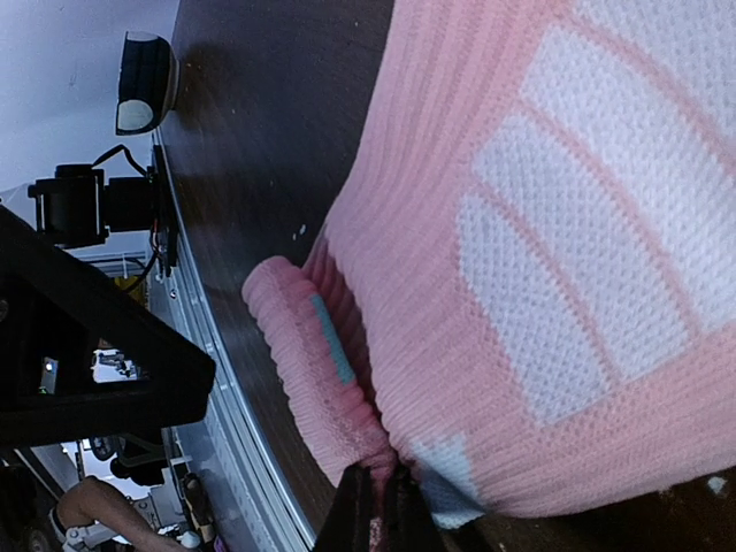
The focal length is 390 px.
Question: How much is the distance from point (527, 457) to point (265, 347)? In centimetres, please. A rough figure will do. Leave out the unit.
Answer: 14

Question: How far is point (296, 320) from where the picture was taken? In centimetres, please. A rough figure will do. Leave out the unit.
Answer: 10

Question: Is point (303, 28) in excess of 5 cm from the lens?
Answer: yes

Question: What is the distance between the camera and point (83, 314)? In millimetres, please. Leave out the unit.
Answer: 78

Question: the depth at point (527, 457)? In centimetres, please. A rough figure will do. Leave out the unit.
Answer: 6

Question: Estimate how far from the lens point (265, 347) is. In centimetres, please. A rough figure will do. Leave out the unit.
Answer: 17

